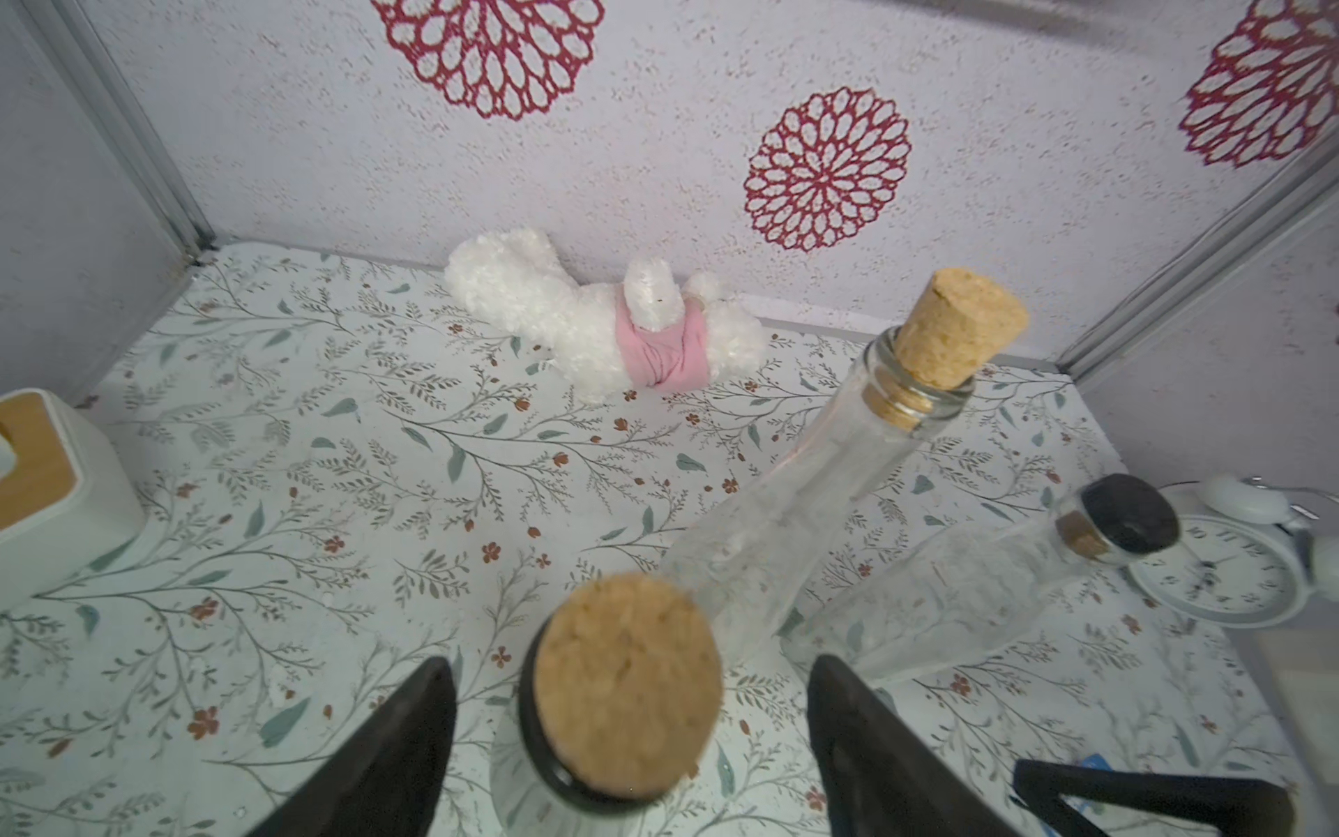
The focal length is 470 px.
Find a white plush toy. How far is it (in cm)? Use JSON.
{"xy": [630, 335], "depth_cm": 42.9}
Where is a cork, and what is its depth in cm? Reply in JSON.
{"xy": [969, 318], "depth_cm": 10.6}
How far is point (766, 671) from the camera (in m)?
0.37
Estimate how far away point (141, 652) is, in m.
0.33
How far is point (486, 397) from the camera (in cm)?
48.4
